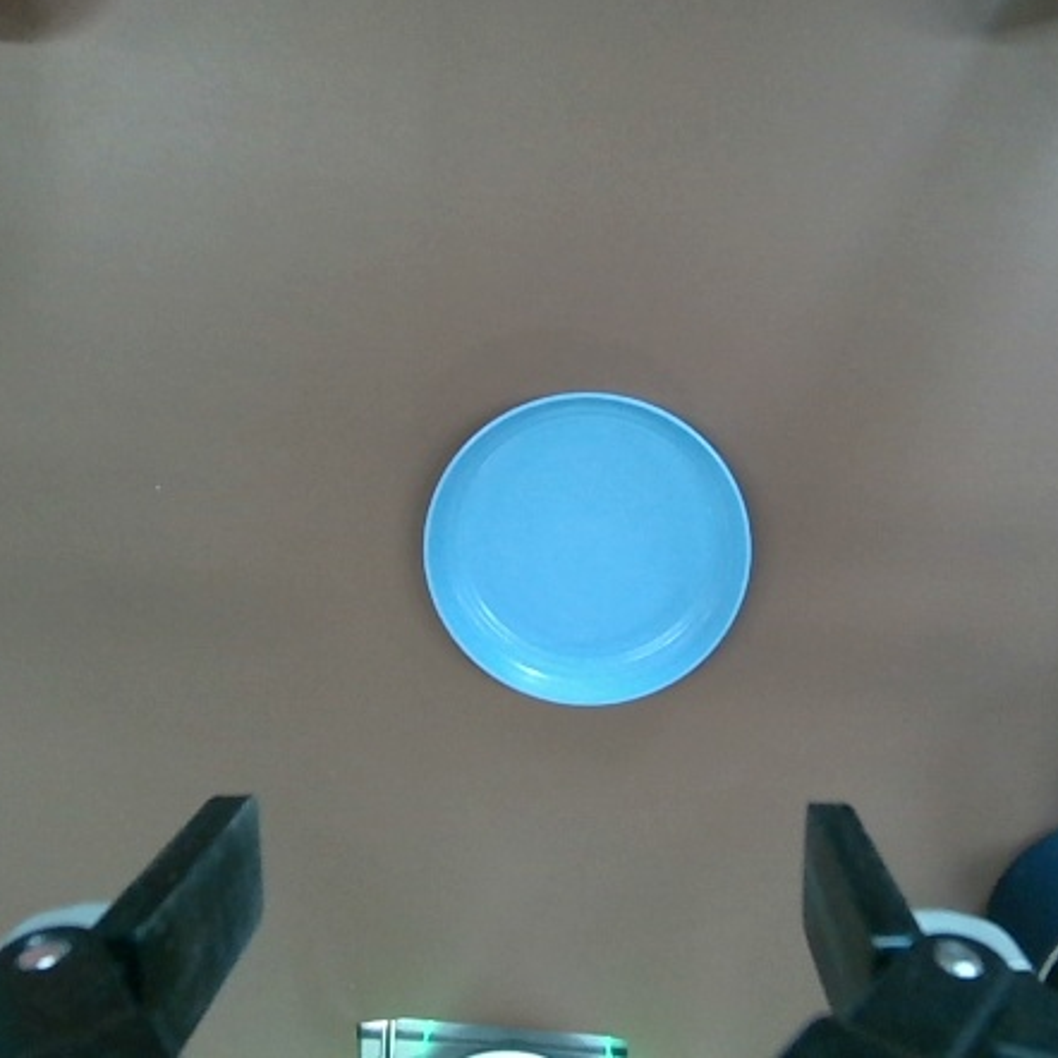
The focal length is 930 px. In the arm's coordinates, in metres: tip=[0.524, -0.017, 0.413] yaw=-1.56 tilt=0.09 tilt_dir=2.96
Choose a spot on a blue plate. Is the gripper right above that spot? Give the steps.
Blue plate: pixel (587, 530)
Spot straight below the gripper: (588, 449)
Offset right in the image ≈ -0.002 m
Offset up in the image ≈ -0.051 m
Image right, in the arm's axes = (cos(yaw), sin(yaw)) = (cos(-1.56), sin(-1.56)) = (0.011, -1.000)
Image up, in the arm's axes = (-sin(yaw), cos(yaw)) = (1.000, 0.011)
Move = offset right × image right + offset up × image up = -0.002 × (0.011, -1.000) + (-0.051) × (1.000, 0.011) = (-0.051, 0.001) m
Goal = tip + move = (0.524, -0.017) + (-0.051, 0.001) = (0.473, -0.016) m
Distance to move = √((-0.051)² + 0.001²) = 0.051 m
Lined up (within 0.02 m)? 0.051 ≥ 0.02, so no
